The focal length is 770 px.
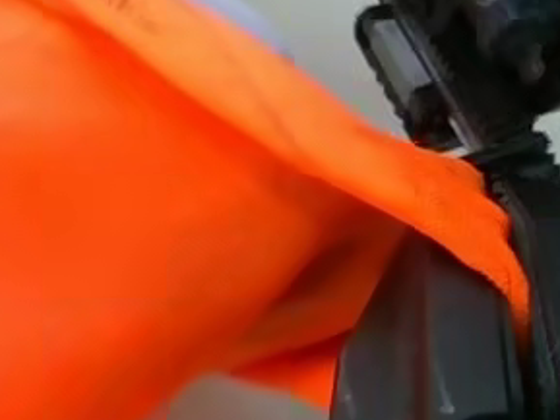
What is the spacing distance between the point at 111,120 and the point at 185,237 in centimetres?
1.7

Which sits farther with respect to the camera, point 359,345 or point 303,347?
point 303,347

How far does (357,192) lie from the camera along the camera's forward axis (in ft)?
0.251

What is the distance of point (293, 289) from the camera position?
94 mm

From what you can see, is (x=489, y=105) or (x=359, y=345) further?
(x=489, y=105)

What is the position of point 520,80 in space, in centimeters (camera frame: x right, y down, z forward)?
(3.8, -2.0, 11.5)

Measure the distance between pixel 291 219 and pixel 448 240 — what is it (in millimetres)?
22

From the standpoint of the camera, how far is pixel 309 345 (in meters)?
0.099

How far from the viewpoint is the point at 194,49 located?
8.6 centimetres

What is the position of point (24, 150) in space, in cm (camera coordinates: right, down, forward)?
(-2.9, -0.7, 9.4)

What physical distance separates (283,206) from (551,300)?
0.033 meters

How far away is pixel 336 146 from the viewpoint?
0.078 metres

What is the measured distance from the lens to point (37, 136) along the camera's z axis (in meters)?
0.094

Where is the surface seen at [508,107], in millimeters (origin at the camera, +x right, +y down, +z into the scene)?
(35, -16, 113)

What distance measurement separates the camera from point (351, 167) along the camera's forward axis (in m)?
0.077

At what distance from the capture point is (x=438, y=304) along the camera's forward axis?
68mm

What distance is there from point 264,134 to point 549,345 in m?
0.036

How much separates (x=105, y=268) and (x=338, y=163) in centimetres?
2.9

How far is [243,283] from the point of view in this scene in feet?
0.290

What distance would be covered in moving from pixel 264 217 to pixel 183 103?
0.65 inches
